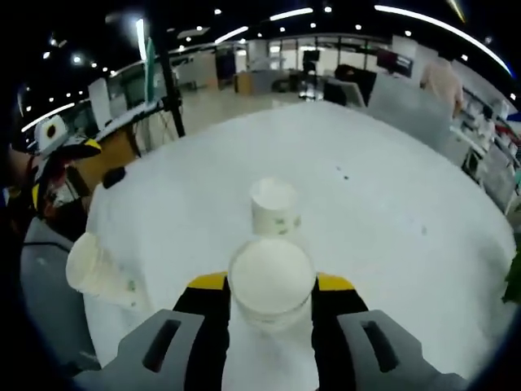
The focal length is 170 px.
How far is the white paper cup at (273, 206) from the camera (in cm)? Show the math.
Actual size ≈ 4.9 cm
Edge pixels: (252, 208), (296, 204)
Size in pixels = √((296 - 252)² + (208 - 204)²) = 44 px
Depth = focal length × actual size / size in pixels = 170 × 4.9 / 44 = 18.9 cm
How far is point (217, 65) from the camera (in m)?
3.995
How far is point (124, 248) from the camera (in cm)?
22.0
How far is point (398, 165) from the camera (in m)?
0.381
